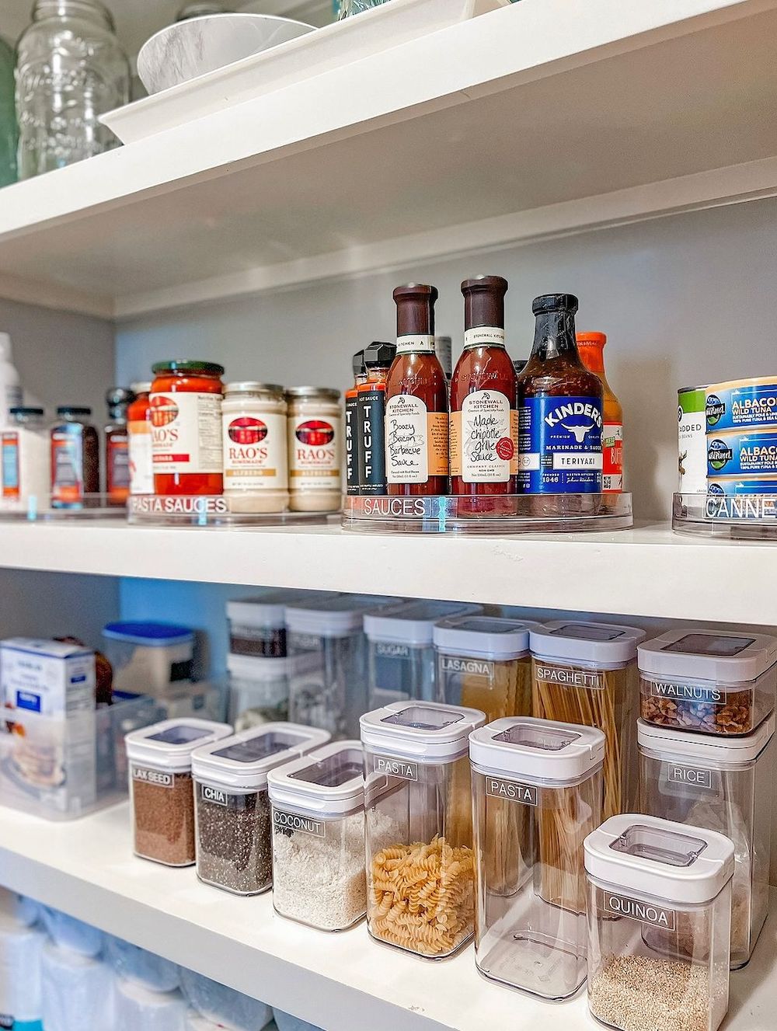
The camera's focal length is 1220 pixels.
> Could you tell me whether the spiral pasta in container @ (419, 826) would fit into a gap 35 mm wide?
No.
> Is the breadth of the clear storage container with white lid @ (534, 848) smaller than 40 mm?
No.
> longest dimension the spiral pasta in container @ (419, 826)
198 mm.
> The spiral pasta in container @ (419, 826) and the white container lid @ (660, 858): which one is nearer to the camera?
The white container lid.
